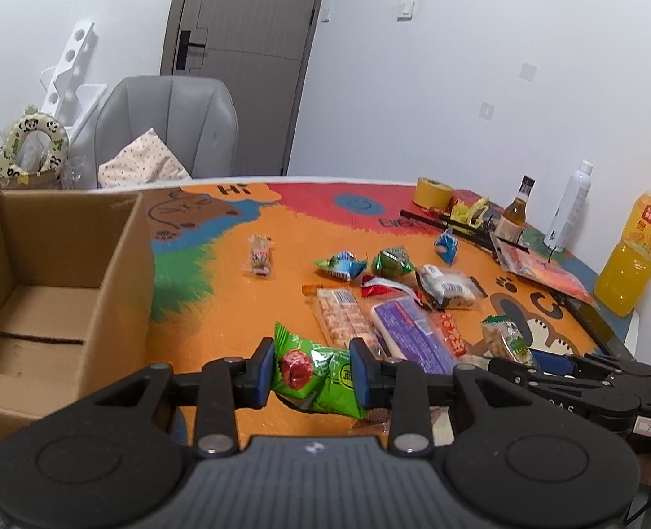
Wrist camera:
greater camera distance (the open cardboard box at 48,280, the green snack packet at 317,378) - the open cardboard box
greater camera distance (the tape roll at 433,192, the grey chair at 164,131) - the grey chair
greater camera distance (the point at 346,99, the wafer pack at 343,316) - the point at 346,99
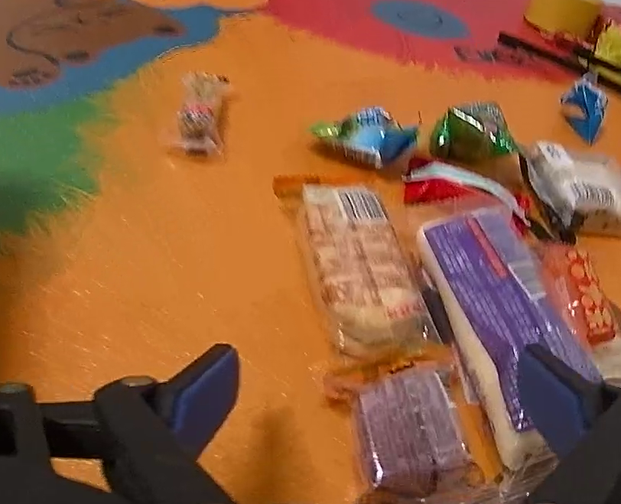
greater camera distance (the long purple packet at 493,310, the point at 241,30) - the point at 241,30
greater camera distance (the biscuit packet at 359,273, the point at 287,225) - the point at 287,225
